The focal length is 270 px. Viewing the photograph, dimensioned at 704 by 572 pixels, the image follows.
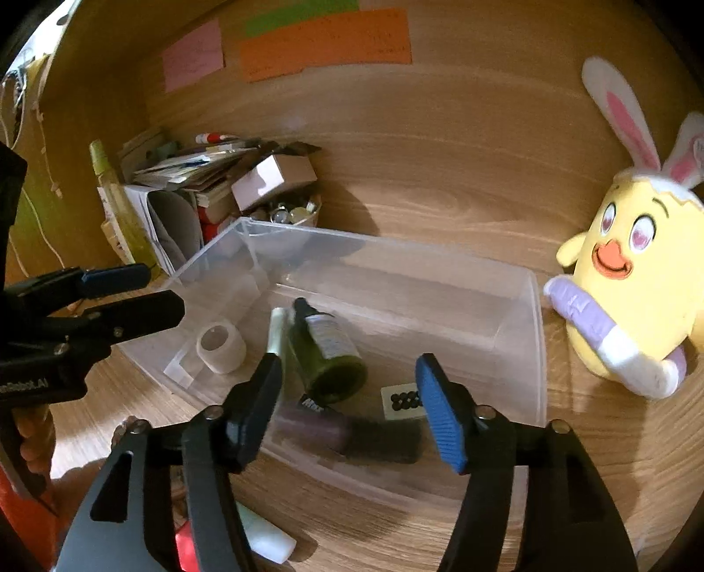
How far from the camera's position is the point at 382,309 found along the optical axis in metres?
0.245

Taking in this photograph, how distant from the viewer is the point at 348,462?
0.153 metres

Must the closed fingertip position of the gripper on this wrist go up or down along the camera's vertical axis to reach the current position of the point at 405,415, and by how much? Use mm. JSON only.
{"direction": "down", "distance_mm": 41}

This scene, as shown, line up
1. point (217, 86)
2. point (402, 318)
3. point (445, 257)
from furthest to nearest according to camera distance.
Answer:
point (217, 86) → point (402, 318) → point (445, 257)

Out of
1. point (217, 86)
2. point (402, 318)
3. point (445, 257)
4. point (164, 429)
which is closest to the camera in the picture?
point (164, 429)

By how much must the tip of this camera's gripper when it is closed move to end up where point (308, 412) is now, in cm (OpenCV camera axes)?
(-2.7, 4.5, 4.1)

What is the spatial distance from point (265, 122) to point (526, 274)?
0.332 metres

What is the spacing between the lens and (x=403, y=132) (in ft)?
0.790

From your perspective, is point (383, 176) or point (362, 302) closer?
point (362, 302)

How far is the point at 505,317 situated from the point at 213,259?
0.831 feet

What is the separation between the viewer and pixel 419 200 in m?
0.285

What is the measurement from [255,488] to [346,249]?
0.629ft

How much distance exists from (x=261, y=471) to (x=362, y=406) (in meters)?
0.087

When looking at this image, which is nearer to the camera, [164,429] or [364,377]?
[164,429]

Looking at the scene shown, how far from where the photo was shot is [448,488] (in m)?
0.130

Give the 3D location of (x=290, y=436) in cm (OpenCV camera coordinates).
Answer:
(-4.0, 10.1, 16.8)

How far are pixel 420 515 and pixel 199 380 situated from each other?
20.3cm

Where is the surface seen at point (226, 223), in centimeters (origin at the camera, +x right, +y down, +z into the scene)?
(-14.7, -8.3, 30.2)

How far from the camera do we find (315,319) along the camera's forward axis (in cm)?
18.0

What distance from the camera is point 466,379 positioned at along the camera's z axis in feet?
0.618

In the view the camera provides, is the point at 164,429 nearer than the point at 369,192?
Yes

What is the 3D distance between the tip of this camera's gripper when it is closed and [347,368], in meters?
0.029

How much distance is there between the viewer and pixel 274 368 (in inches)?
4.01

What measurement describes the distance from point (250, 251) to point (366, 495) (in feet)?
0.776

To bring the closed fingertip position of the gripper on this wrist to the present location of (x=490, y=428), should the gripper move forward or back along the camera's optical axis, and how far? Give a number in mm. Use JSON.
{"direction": "back", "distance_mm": 64}

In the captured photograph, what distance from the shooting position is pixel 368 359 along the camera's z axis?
21.2cm

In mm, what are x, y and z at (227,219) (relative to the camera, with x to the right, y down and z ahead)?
(-147, -89, 301)
